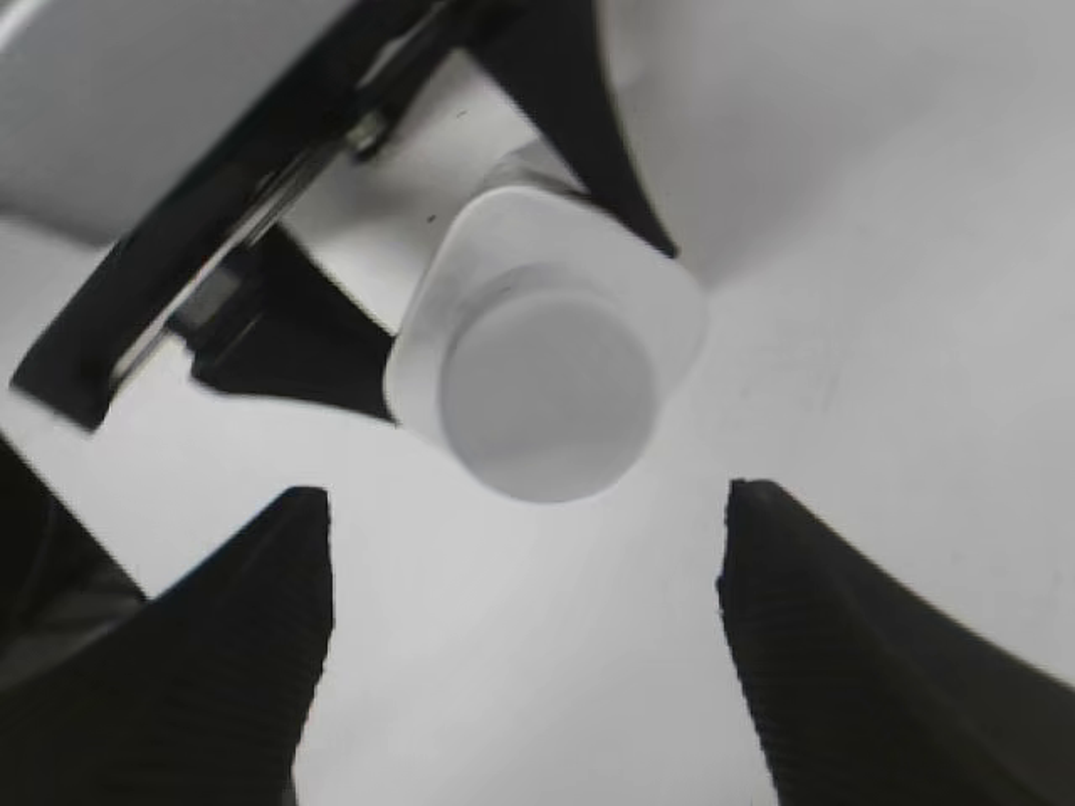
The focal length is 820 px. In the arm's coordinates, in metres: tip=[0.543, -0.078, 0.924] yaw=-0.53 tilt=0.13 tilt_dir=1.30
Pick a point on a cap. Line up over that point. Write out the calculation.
Cap: pixel (548, 395)
Spot straight below the gripper: (535, 472)
Error right in the image ≈ 0.002 m
Error up in the image ≈ 0.015 m
Image right, in the arm's axes = (cos(yaw), sin(yaw)) = (cos(-0.53), sin(-0.53)) = (0.863, -0.506)
Image up, in the arm's axes = (-sin(yaw), cos(yaw)) = (0.506, 0.863)
Move = error right · image right + error up · image up = 0.002 · (0.863, -0.506) + 0.015 · (0.506, 0.863) = (0.009, 0.012) m
Goal = tip + move = (0.543, -0.078) + (0.009, 0.012) = (0.552, -0.066) m
Distance to move = √(0.009² + 0.012²) = 0.015 m
Lined up to begin with (within 0.02 m)? 0.015 < 0.02, so yes
